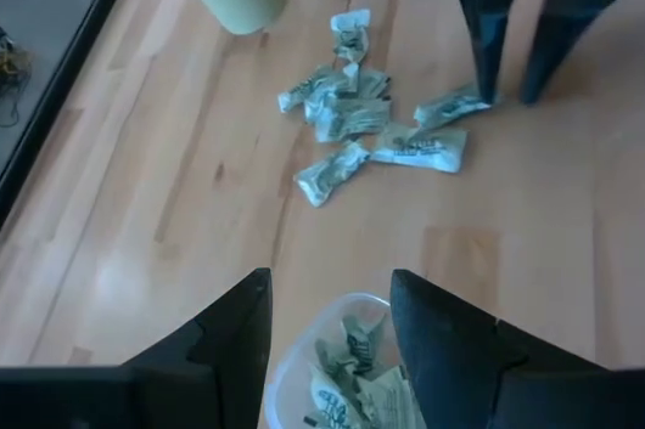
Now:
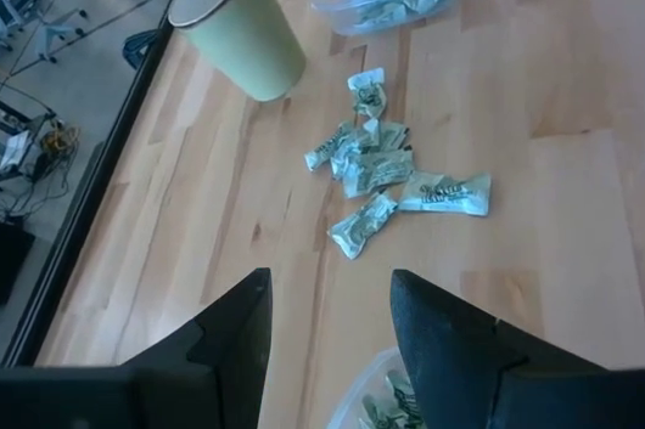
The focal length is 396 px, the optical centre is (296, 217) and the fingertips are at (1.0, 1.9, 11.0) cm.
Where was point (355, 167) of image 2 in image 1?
[329, 111]
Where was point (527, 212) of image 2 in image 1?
[497, 172]
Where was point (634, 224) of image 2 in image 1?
[598, 191]
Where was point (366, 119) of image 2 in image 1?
[346, 63]
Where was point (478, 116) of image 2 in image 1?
[462, 69]
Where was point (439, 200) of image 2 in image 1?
[411, 153]
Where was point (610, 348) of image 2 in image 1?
[553, 310]
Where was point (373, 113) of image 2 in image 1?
[353, 58]
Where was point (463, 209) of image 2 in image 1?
[434, 165]
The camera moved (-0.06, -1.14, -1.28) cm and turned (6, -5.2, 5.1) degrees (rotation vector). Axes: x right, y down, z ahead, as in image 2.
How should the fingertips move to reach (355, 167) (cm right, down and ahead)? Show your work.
Same point in image 1: (329, 111)
Lens distortion: small
Corrected for the turn = (329, 111) rotated by (-6, 5.2, -5.1) degrees = (357, 149)
Parallax in y = 149 - 167 = -18 px
Pixels from centre = 149 - 217 = -68 px
Depth = (focal length × move down - pixels from centre × move ahead) / parallax = (396 × (-1.14) - (-68) × (-1.28)) / (-18) = (-451.44 - 87.04) / (-18) = -538.48 / (-18) = 29.9 cm
Right of the camera = (x - centre x) × depth / focal length = (355 - 296) × 29.9 / 396 = 4.5 cm
Down from the camera = (y - centre y) × depth / focal length = (167 - 217) × 29.9 / 396 = -3.8 cm
From the fingertips = (right, down, depth) - fingertips = (4.5, -3.8, 29.9) - (1.0, 1.9, 11.0) = (3.5, -5.7, 18.9) cm
Would the fingertips close on that exact spot? no
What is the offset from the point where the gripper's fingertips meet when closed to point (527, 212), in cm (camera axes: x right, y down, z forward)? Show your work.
Same point in image 1: (497, 172)
Lens distortion: small
Corrected for the turn = (497, 172) rotated by (-6, 5.2, -5.1) degrees = (539, 192)
Parallax in y = 192 - 212 = -20 px
Pixels from centre = 192 - 217 = -25 px
Depth = (focal length × move down - pixels from centre × move ahead) / parallax = (396 × (-1.14) - (-25) × (-1.28)) / (-20) = (-451.44 - 32) / (-20) = -483.44 / (-20) = 24.2 cm
Right of the camera = (x - centre x) × depth / focal length = (527 - 296) × 24.2 / 396 = 14.1 cm
Down from the camera = (y - centre y) × depth / focal length = (212 - 217) × 24.2 / 396 = -0.3 cm
From the fingertips = (right, down, depth) - fingertips = (14.1, -0.3, 24.2) - (1.0, 1.9, 11.0) = (13.1, -2.2, 13.2) cm
Would the fingertips close on that exact spot? no
